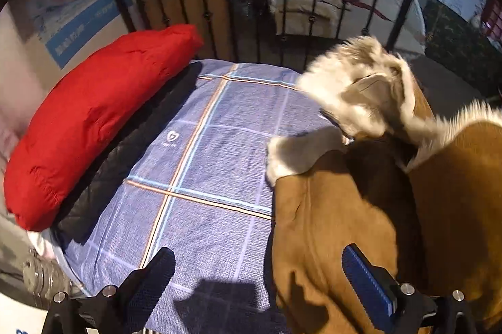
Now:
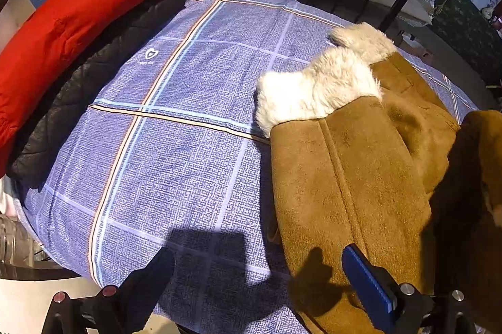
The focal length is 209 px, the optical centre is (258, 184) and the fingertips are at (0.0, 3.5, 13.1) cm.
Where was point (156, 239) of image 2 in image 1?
[188, 290]
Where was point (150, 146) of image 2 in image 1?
[180, 221]
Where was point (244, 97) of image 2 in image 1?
[251, 180]
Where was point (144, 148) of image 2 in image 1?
[176, 222]
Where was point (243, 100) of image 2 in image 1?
[250, 183]
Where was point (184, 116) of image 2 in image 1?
[205, 197]
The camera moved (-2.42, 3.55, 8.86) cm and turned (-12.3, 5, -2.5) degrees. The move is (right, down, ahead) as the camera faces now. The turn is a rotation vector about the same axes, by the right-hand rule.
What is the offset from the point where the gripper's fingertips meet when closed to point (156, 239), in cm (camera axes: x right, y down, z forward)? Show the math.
In image 1: (188, 290)
Lens distortion: too large to triangulate
Depth by eye ≈ 21.9 cm
Right of the camera ≈ -12.0 cm
Down from the camera ≈ 6.5 cm
Offset = (right, down, depth) - fingertips = (-12.0, 6.5, 21.9) - (0.0, 3.5, 13.1) = (-12.0, 3.0, 8.8) cm
Between the fingers? no
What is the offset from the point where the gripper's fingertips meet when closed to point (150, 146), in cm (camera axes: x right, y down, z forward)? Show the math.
In image 1: (180, 221)
Lens distortion: too large to triangulate
Depth by eye ≈ 24.7 cm
Right of the camera ≈ -14.3 cm
Down from the camera ≈ -5.1 cm
Offset = (right, down, depth) - fingertips = (-14.3, -5.1, 24.7) - (0.0, 3.5, 13.1) = (-14.3, -8.6, 11.6) cm
Between the fingers? no
